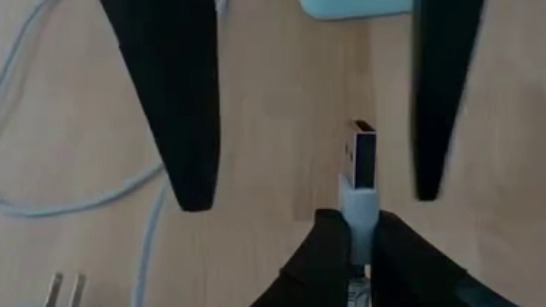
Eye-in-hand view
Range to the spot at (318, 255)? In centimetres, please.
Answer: 8.1
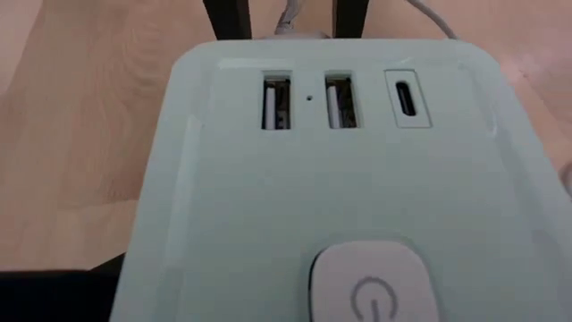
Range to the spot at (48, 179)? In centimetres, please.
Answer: 13.2
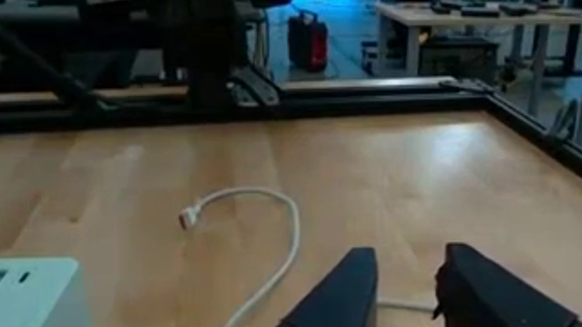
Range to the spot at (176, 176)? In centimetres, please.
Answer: 58.0
